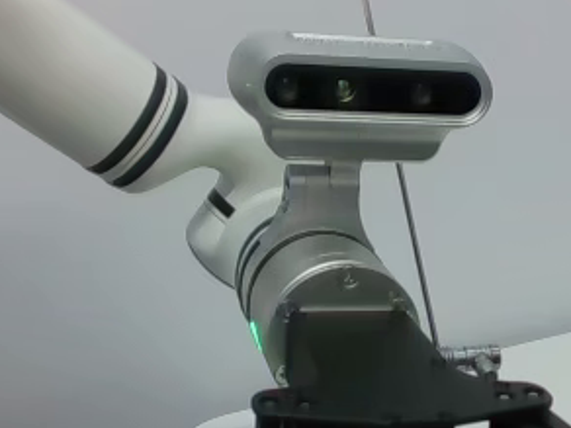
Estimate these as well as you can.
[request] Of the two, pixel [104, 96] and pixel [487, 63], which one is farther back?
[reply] Pixel [487, 63]
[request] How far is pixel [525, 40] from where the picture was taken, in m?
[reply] 0.887 m
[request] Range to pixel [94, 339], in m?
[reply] 0.898 m
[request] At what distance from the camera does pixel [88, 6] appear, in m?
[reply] 0.874 m
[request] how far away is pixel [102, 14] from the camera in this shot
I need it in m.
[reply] 0.875 m
